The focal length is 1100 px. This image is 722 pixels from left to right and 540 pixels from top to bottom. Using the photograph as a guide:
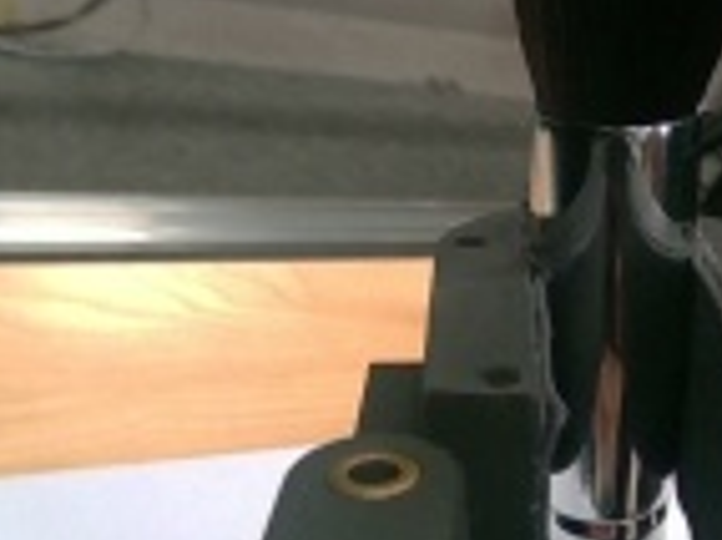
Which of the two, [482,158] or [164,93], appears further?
[482,158]

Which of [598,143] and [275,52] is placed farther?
[275,52]

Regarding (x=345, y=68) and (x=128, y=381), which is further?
(x=345, y=68)

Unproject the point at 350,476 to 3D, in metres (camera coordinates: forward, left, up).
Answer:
(0.076, 0.001, -0.014)

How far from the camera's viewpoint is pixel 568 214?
9.1cm

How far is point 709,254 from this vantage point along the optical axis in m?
0.10

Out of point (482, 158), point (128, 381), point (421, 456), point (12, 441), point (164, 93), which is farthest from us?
point (482, 158)

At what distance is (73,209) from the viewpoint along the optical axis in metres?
1.33

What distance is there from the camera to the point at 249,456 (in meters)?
0.35

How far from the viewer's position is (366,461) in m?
0.08

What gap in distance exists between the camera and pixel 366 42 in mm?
1804

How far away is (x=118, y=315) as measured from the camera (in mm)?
408

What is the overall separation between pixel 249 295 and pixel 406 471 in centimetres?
36.3

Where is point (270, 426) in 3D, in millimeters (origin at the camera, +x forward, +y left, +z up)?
(391, 31, -55)

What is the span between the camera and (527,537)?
0.259 feet

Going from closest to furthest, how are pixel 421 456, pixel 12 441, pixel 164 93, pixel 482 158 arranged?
pixel 421 456, pixel 12 441, pixel 164 93, pixel 482 158

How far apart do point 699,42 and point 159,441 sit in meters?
0.31

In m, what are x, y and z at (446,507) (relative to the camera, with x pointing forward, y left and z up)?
(0.070, -0.006, -0.015)

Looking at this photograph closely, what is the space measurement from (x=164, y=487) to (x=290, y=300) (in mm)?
119

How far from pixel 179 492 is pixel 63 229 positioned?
100.7 centimetres

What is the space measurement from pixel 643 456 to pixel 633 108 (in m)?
0.03

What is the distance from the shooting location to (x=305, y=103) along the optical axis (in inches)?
64.61

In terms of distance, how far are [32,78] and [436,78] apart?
2.062 feet
